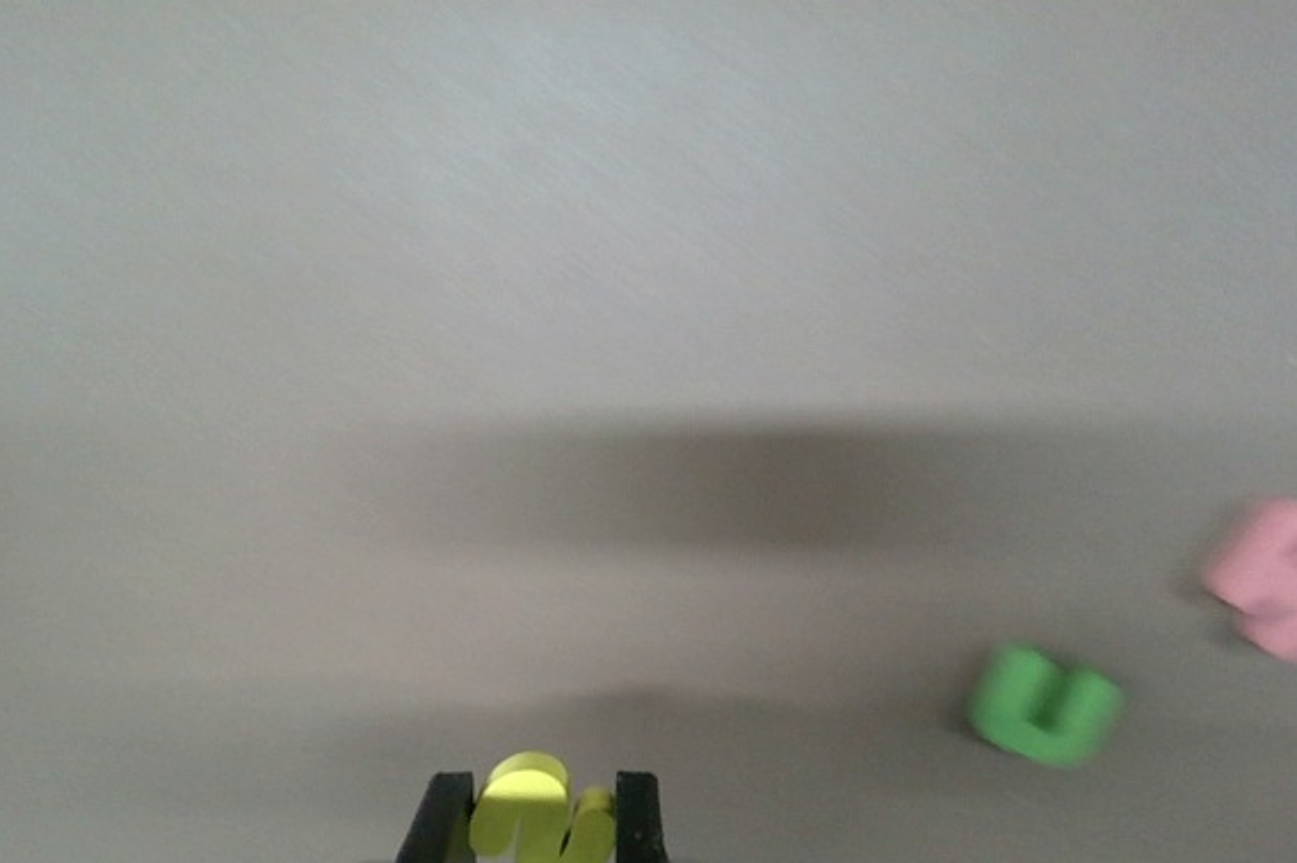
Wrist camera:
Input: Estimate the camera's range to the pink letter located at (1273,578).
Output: About 19.0 centimetres.
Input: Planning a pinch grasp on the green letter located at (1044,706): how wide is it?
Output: About 2.4 centimetres.
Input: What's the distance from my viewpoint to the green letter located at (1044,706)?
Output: About 20.5 centimetres.
